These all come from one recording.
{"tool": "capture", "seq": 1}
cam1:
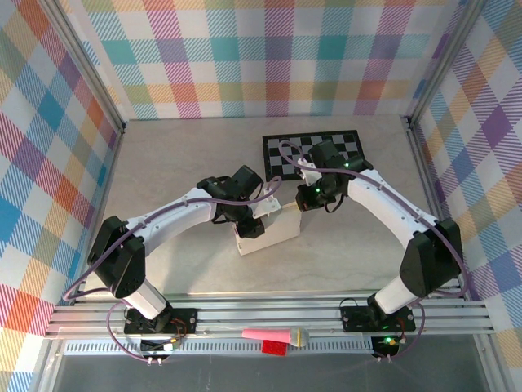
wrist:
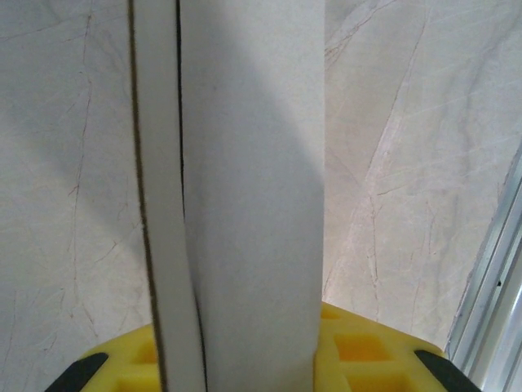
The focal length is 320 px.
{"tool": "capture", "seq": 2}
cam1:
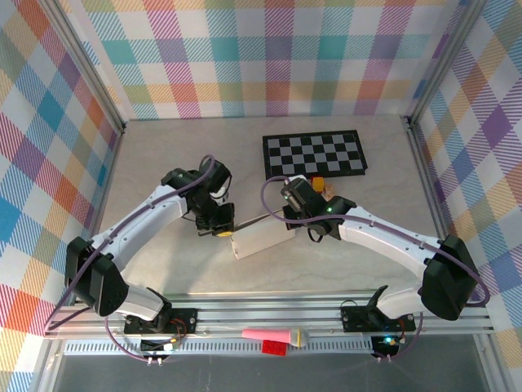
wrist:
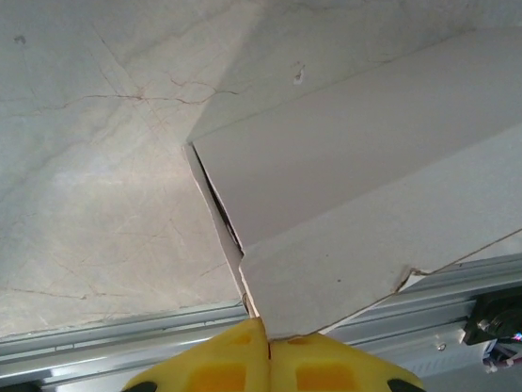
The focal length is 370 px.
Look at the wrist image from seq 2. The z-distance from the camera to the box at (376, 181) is 10.8 cm.
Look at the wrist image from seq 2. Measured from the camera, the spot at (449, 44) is 22.1 cm away.
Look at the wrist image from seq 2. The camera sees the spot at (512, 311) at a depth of 40.3 cm.
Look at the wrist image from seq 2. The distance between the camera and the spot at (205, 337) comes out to 28.6 cm.
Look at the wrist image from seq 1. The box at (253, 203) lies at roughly 5.6 cm from the camera.
